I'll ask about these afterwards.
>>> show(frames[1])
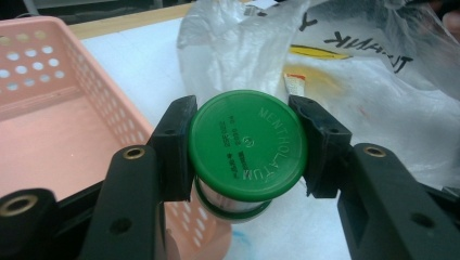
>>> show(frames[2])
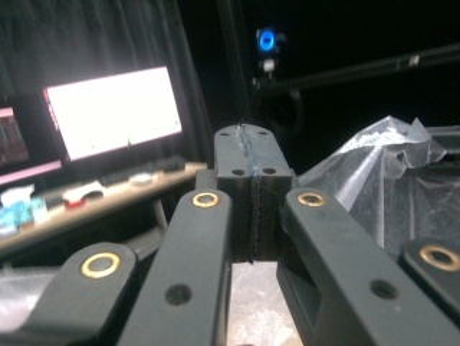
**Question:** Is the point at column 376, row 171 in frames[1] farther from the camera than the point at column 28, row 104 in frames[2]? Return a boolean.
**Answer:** False

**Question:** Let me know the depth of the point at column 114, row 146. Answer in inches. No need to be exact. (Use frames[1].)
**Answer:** 10

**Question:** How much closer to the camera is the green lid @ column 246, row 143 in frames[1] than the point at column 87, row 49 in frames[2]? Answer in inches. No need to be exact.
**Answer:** 66

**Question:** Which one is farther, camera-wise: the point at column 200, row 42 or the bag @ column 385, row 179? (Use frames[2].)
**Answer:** point at column 200, row 42

